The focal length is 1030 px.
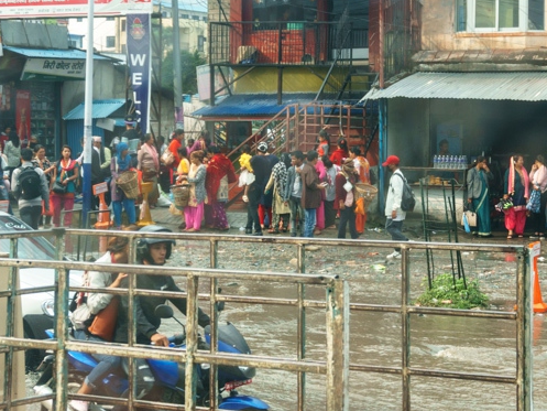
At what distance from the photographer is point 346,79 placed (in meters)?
25.1

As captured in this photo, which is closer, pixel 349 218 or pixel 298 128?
pixel 349 218

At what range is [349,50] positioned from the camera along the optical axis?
25.9 meters

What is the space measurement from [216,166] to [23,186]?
4.60 metres

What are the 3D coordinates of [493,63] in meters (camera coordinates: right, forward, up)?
(4.49, 20.64, 2.89)

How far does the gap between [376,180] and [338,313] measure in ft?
63.0

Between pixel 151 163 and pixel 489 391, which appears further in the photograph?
pixel 151 163

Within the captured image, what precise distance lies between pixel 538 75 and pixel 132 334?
16.3 metres

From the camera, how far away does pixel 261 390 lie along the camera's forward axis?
852 cm

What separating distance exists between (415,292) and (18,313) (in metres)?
8.40

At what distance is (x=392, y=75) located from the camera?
70.0 feet

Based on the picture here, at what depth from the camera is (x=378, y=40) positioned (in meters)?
22.5

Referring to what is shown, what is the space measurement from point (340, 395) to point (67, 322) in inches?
41.9

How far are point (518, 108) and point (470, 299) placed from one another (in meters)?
10.2

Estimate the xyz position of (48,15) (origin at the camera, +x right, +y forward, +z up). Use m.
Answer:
(-5.08, 23.52, 4.30)

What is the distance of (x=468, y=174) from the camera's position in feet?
63.2

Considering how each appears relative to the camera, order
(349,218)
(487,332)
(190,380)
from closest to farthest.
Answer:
(190,380) < (487,332) < (349,218)

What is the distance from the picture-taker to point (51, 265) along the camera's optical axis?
3.47 metres

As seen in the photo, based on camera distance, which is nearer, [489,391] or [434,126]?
[489,391]

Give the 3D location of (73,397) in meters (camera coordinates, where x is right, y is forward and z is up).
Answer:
(-0.94, 4.96, -0.90)

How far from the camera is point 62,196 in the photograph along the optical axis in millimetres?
19842

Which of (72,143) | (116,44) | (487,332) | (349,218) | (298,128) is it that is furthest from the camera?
(116,44)

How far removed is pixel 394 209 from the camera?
15.9m
